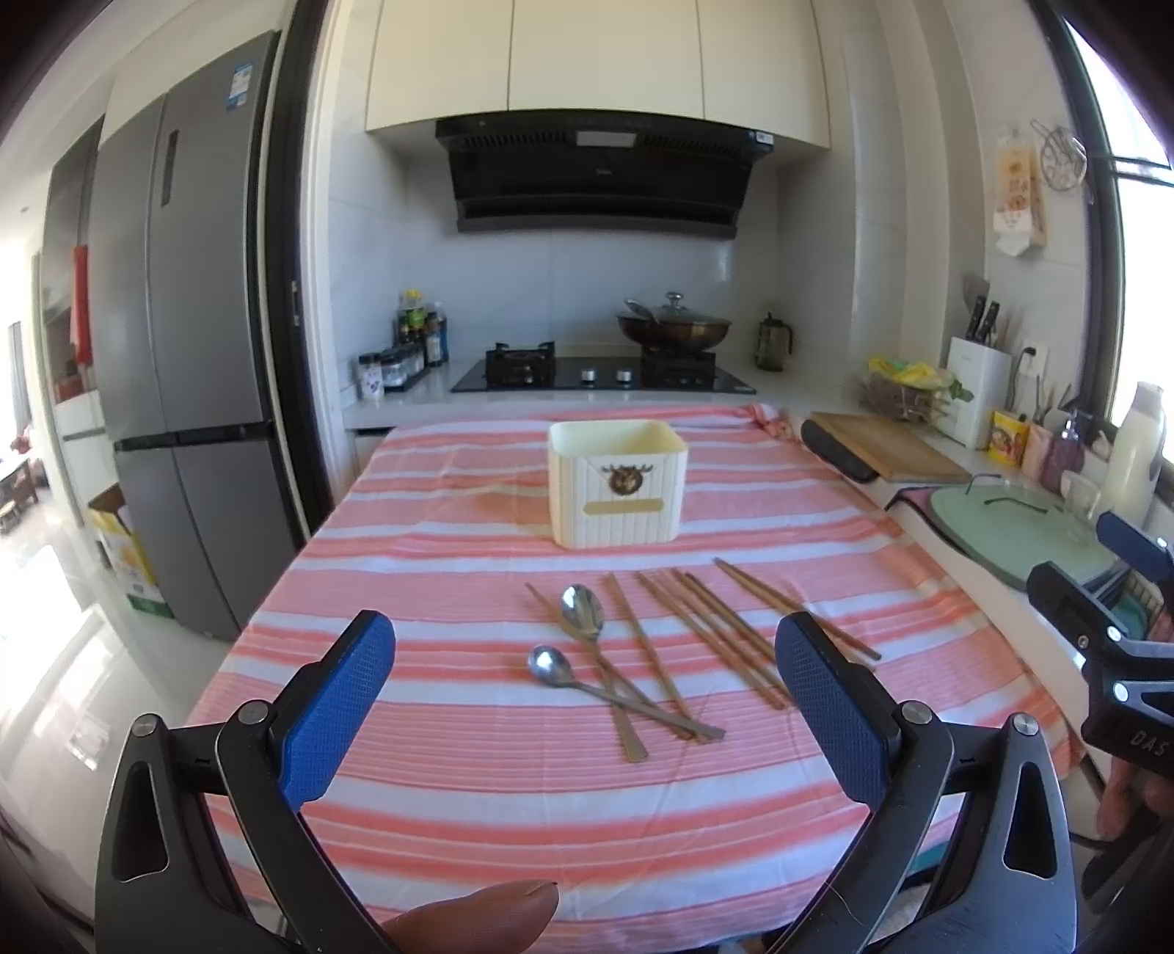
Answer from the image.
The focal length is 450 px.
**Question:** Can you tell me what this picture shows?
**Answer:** A gripper's jaws reach toward spoons, chopsticks and a cream container on a striped cloth-covered table in a kitchen.

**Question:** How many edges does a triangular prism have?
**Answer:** Nine edges

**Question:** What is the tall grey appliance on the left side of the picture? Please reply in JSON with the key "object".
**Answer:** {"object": "refrigerator"}

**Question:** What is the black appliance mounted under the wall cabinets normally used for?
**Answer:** Extracting cooking smoke and fumes

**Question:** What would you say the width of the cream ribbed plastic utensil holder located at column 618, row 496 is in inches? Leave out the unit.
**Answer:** 6.4

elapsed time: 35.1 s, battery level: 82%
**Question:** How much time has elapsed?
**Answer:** 35.1 s

